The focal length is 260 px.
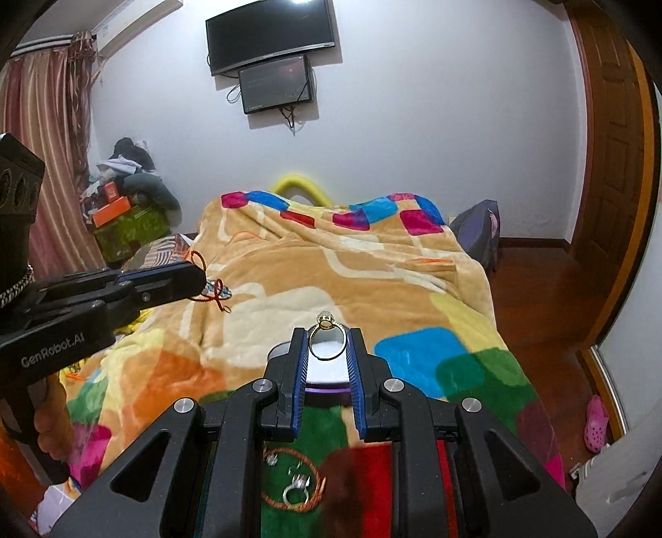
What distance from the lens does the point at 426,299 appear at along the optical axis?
0.345m

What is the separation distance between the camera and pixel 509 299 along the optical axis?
41.75 inches

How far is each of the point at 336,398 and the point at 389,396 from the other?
6.29 inches

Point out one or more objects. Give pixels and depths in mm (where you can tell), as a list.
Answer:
- colourful plush blanket (331, 269): 411 mm
- round white box (326, 368): 241 mm
- gold ring (326, 337)
- TV (271, 35)
- thin orange bracelet (293, 480)

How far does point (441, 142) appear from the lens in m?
1.182

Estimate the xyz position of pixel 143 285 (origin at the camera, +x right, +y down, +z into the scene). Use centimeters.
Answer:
(-8.9, 0.6, 10.5)

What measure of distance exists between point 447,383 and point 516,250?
1.739 meters

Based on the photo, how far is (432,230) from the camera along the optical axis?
64.8 centimetres

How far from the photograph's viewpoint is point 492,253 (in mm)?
1176

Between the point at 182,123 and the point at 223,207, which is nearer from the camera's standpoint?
the point at 223,207

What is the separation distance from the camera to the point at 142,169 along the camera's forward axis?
4.388 ft

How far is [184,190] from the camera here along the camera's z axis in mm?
1551

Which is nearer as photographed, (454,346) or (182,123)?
(454,346)

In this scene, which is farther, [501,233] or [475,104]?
[501,233]

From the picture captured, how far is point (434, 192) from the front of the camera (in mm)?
1356

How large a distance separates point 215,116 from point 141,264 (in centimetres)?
97.4

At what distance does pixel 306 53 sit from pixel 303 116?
0.389m

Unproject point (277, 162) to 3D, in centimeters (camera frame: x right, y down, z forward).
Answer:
(-26.3, -65.2, 139.2)
